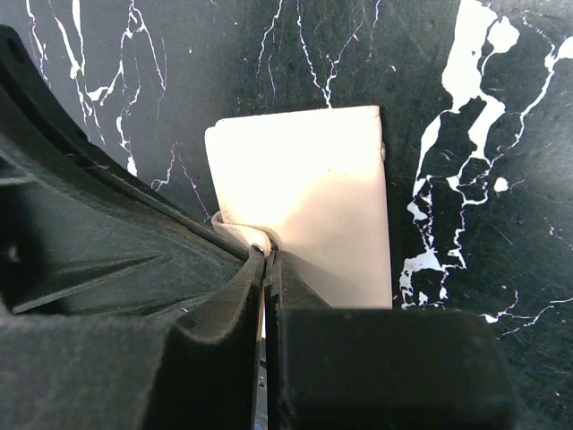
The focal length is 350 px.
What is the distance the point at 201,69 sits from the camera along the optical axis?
156mm

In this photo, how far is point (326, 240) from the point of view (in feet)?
0.442

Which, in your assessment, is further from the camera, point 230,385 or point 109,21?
point 109,21

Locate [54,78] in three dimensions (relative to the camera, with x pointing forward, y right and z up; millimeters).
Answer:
(219, -147, 88)

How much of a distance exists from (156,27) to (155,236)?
0.103 m

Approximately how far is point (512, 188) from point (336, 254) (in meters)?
0.063

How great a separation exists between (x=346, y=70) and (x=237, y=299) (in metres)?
0.087

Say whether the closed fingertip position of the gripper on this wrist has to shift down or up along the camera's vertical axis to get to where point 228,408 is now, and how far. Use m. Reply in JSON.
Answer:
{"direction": "down", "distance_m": 0.018}

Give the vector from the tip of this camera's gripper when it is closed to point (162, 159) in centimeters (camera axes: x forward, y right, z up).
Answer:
(4.4, -6.0, 4.9)

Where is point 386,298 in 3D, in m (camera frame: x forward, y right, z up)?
(0.141, 0.040, -0.032)

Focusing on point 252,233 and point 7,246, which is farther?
point 252,233

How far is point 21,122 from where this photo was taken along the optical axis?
3.81 inches

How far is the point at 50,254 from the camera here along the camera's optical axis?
0.113m

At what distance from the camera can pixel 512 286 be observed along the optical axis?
0.397 feet

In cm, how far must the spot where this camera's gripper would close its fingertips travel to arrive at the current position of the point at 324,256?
2.5

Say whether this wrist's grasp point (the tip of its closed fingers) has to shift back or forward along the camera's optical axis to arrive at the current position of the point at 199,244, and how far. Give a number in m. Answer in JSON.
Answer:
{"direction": "back", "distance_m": 0.021}

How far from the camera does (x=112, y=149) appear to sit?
214mm

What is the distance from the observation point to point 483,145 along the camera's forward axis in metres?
0.110

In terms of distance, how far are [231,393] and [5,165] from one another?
3.32 inches

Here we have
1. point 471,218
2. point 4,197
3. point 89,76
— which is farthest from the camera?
point 89,76

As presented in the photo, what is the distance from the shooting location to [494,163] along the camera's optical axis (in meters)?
0.110

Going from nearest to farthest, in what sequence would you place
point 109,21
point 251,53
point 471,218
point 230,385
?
point 230,385 → point 471,218 → point 251,53 → point 109,21

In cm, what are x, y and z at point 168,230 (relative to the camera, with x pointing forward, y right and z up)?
(12.1, -4.1, -0.4)

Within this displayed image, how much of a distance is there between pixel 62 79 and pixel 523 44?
0.239m

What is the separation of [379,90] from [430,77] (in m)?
0.017

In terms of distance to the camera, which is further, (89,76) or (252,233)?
(89,76)

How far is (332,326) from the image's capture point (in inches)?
1.32
